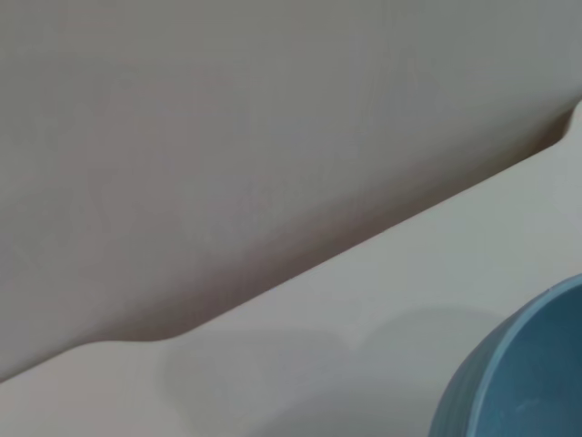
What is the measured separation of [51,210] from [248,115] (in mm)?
99

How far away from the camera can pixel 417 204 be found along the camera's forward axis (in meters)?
0.428

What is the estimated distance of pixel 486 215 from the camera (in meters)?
0.371

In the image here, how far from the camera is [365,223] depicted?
0.405 meters

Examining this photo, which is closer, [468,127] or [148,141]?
[148,141]

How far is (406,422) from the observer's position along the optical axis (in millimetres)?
291

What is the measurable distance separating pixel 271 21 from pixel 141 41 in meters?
0.056

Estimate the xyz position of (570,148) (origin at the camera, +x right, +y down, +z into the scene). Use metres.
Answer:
(0.208, -0.052, 0.407)

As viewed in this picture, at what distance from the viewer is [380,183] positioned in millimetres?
379

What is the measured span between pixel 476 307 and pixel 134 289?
200mm

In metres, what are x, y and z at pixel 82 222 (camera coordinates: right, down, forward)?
(-0.094, 0.001, 0.258)

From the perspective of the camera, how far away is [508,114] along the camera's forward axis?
0.408 meters

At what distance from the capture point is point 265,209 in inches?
12.96

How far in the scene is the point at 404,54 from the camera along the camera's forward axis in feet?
0.970

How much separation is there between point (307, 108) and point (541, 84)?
213mm

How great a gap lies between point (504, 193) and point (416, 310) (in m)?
0.115

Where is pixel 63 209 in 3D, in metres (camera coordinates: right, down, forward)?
(-0.098, -0.005, 0.247)

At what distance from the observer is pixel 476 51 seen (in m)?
0.330

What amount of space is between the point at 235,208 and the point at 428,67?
136 millimetres

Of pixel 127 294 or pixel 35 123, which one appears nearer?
pixel 35 123

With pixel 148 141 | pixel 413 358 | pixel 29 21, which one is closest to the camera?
pixel 29 21

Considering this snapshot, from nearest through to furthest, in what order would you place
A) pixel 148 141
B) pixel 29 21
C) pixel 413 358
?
pixel 29 21 → pixel 148 141 → pixel 413 358
